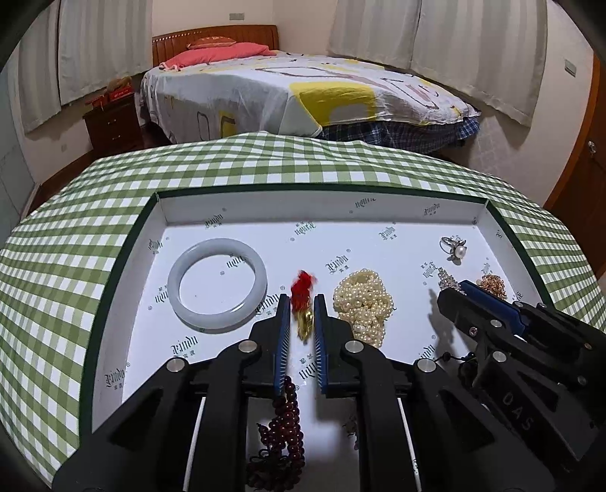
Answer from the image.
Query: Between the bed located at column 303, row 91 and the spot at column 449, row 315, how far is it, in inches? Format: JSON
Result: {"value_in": 14.8}
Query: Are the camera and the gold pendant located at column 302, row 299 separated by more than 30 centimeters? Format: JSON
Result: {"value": false}
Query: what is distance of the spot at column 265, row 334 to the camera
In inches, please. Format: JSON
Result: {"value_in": 3.5}
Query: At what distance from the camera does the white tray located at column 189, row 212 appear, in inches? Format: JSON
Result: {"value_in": 7.1}
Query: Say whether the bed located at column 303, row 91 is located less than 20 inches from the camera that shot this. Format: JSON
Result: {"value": true}
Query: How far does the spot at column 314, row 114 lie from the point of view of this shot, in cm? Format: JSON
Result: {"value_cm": 36.2}
